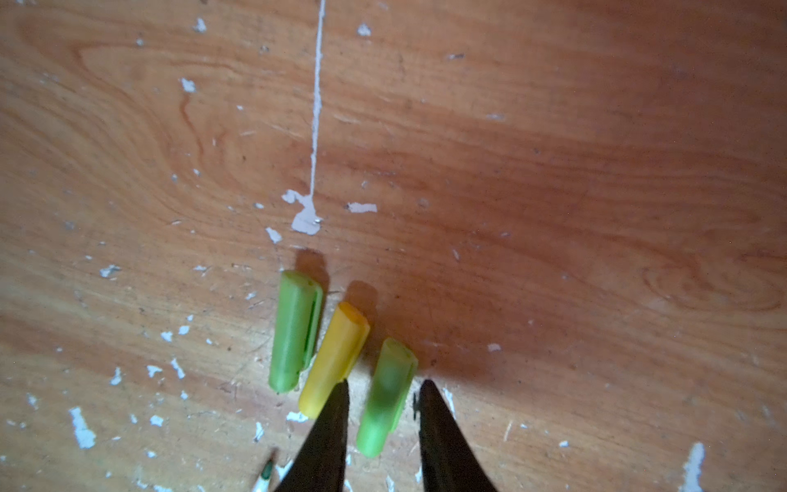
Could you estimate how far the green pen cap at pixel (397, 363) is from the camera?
Around 9.6cm.
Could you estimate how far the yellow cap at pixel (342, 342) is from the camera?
Around 9.6cm.
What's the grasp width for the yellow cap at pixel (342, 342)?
Around 1.3cm.
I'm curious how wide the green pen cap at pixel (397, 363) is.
Around 1.3cm.
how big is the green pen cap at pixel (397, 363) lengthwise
Around 4.2cm.
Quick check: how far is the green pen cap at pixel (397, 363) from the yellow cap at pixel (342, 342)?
Around 2.0cm.
